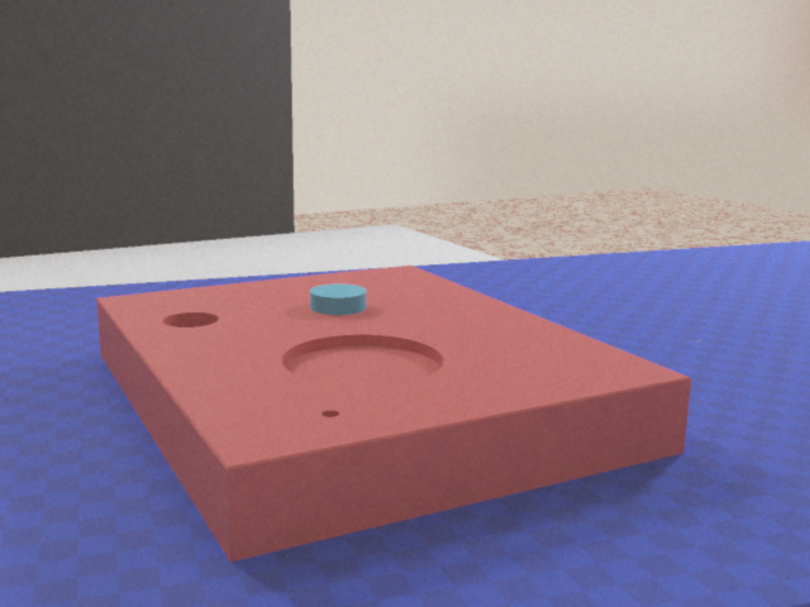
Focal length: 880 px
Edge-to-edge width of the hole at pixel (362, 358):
0.05 m
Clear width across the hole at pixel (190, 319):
0.02 m
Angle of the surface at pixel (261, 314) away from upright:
90 deg
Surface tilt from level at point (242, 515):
90 deg
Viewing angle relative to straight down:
75 deg
